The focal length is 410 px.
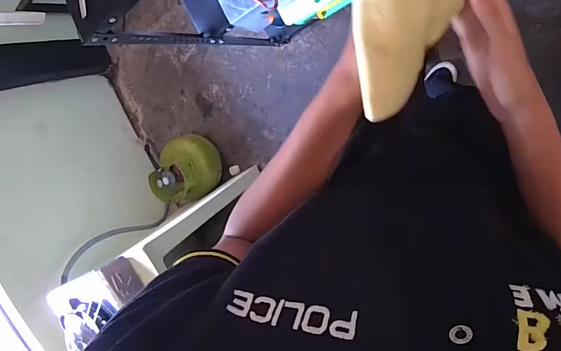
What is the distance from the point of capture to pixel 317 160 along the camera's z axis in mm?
384

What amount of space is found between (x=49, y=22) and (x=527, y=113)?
158.8 cm

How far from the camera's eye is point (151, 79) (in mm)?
1790

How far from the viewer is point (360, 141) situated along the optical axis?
0.461 m

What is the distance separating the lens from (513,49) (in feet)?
0.911

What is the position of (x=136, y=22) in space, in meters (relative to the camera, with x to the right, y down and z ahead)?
(-0.679, -0.648, 1.658)

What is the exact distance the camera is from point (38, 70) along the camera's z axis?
4.947 feet

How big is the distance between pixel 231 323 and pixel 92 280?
2.982 feet

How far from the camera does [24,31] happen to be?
132.7 centimetres

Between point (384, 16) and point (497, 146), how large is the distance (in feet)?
0.754

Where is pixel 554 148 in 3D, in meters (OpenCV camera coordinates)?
(0.247, -0.021, 0.310)

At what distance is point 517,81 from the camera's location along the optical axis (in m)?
0.287

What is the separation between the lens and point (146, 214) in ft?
4.846

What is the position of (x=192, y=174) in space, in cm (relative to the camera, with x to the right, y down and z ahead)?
(-33.8, 0.1, 153.2)

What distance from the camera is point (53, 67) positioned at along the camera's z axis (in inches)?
60.65
